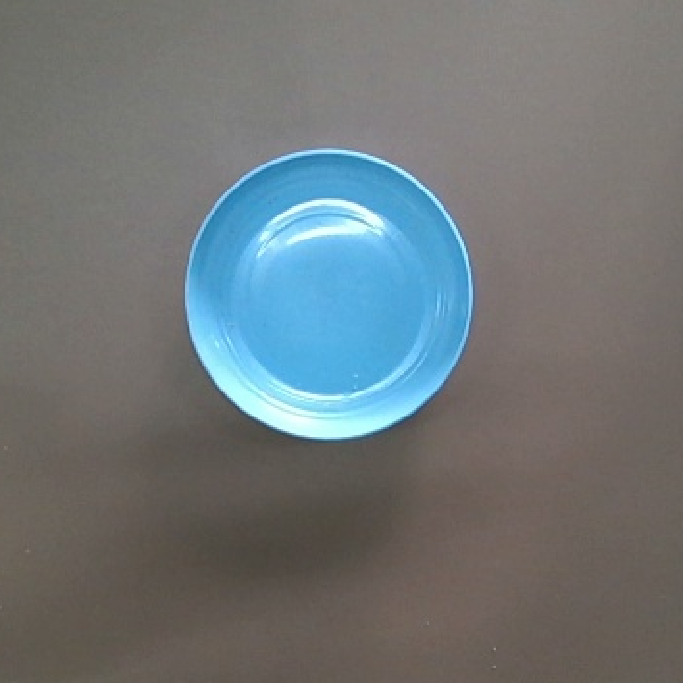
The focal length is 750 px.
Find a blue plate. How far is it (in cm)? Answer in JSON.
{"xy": [328, 283], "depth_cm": 53.3}
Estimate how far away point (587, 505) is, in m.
0.584
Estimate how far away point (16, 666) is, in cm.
58.9
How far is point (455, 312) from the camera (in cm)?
52.5
